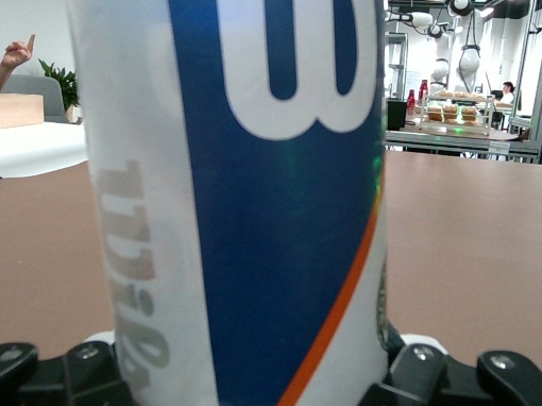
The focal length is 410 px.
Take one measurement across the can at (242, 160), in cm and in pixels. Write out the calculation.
Actual size: about 6.0 cm
Opposite edges: (89, 160), (383, 160)
Size in the image = 383 - 89 = 294 px
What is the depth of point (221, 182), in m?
0.07
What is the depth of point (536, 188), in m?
0.82
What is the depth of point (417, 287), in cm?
37.7
